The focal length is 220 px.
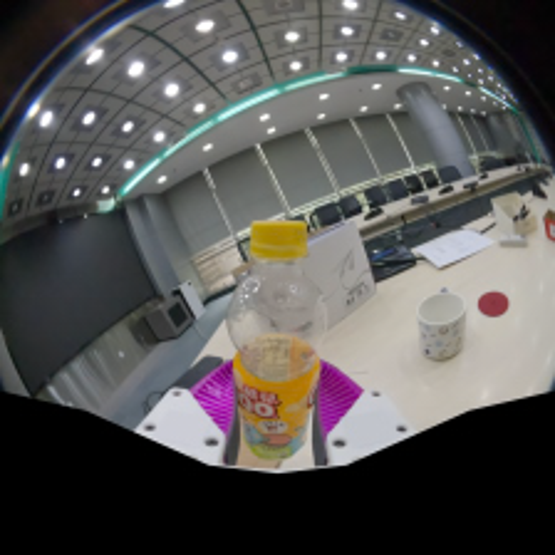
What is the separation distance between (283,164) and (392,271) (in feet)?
16.31

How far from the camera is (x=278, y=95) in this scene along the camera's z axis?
256.9 cm

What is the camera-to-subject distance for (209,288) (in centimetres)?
536.3

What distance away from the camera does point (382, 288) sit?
0.59 meters

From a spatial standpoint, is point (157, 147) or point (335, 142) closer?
point (157, 147)

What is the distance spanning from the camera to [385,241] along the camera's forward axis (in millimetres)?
1971

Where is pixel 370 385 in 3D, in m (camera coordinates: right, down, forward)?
(0.155, 0.181, 0.305)

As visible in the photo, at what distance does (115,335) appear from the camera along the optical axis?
2.69m

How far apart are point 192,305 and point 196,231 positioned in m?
2.04

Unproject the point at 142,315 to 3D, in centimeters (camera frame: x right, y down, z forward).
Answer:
(-256.3, 74.2, 347.5)

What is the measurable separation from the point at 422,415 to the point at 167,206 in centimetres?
575.4

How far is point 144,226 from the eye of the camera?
3.97 metres

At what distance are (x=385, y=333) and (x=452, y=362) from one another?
181 millimetres

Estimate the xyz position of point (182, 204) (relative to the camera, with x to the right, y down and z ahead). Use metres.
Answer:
(-2.409, -1.820, 4.868)

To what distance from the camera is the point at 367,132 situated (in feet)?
15.01

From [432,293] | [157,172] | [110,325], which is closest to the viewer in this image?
[432,293]

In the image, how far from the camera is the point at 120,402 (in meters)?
1.90

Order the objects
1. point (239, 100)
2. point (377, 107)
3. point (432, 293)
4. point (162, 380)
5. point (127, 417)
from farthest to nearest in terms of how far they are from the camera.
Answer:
point (377, 107) > point (239, 100) > point (162, 380) > point (127, 417) > point (432, 293)

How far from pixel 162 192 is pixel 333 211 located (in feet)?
13.90

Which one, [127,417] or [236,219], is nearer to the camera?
[127,417]

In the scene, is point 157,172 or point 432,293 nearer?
point 432,293

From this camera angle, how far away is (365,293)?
0.57 meters

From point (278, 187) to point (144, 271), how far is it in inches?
141.01
